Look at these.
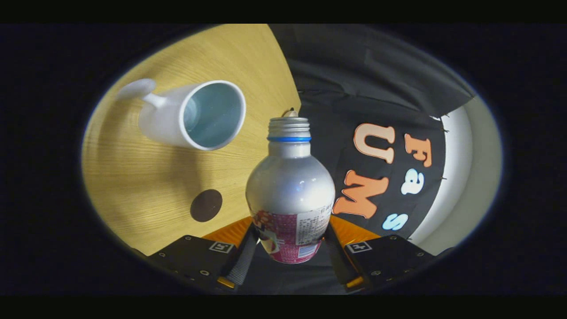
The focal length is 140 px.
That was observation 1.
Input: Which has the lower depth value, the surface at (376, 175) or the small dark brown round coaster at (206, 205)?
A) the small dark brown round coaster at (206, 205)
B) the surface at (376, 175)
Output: A)
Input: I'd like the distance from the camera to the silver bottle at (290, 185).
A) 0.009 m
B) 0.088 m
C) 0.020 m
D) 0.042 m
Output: B)
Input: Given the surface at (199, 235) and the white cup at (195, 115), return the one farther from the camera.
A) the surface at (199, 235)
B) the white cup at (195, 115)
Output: A)
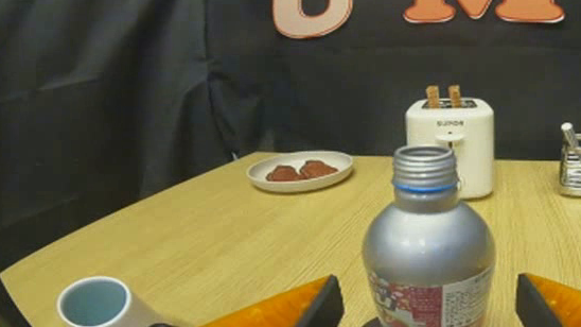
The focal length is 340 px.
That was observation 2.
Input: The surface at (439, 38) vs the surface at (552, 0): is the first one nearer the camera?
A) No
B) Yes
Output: A)
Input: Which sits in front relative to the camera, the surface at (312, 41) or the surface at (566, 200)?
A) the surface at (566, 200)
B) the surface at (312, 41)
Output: A)
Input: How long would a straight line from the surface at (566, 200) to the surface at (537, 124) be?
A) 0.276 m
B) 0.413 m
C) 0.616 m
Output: A)
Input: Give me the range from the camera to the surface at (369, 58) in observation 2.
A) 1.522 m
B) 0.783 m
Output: B)
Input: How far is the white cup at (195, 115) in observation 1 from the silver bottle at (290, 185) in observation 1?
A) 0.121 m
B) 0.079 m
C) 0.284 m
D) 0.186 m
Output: D)
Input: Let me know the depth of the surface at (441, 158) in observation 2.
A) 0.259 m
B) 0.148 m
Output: B)
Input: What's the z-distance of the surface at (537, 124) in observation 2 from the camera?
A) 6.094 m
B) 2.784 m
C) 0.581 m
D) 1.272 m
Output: C)
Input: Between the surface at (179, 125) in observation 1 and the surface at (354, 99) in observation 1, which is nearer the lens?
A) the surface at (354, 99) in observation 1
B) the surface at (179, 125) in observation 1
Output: B)
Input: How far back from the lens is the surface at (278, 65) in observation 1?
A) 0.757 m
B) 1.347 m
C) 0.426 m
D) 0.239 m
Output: C)
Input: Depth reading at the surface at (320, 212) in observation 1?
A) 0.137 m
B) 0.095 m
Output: B)
